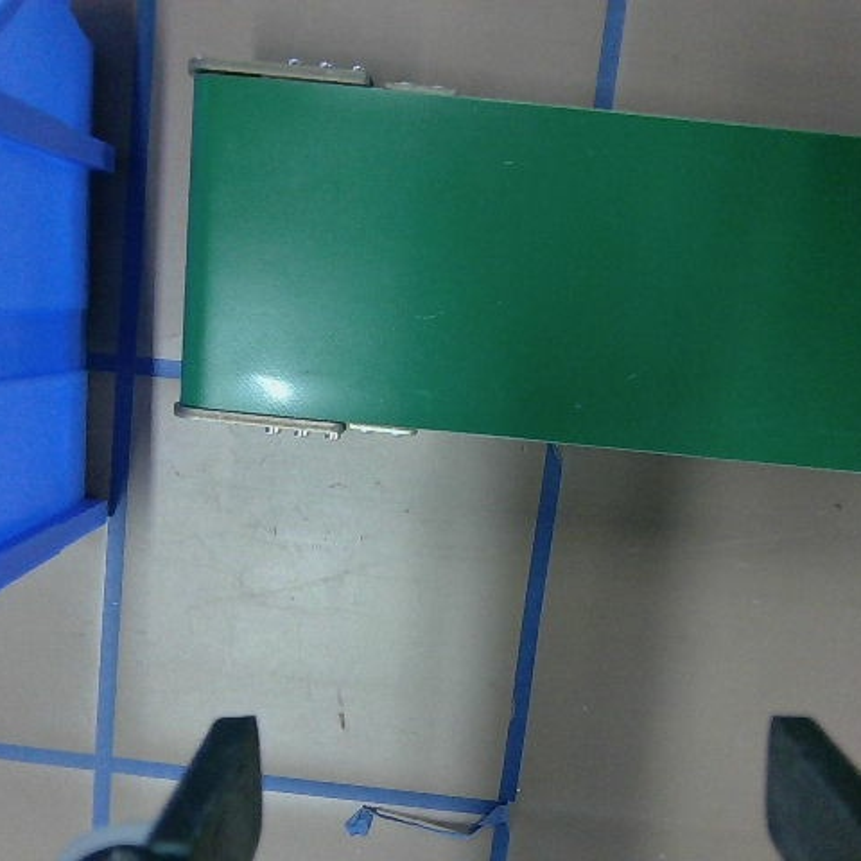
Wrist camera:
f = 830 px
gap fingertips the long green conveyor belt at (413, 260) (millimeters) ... 260
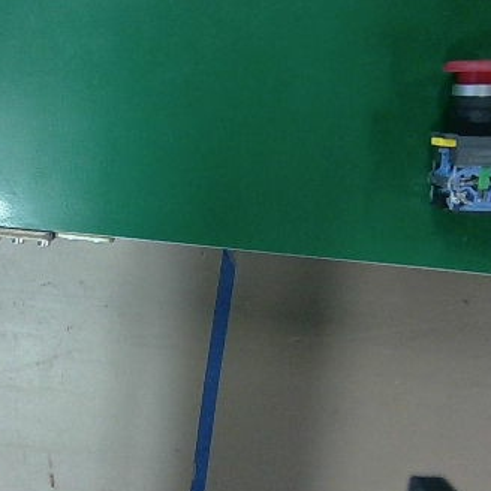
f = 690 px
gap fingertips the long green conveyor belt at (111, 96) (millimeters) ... 261
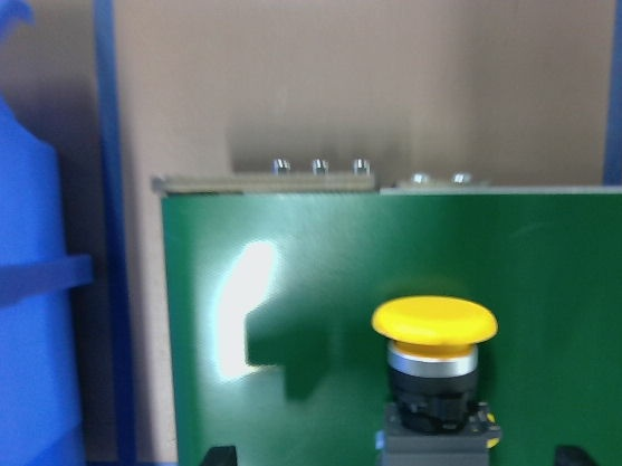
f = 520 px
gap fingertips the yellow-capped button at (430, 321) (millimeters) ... 44
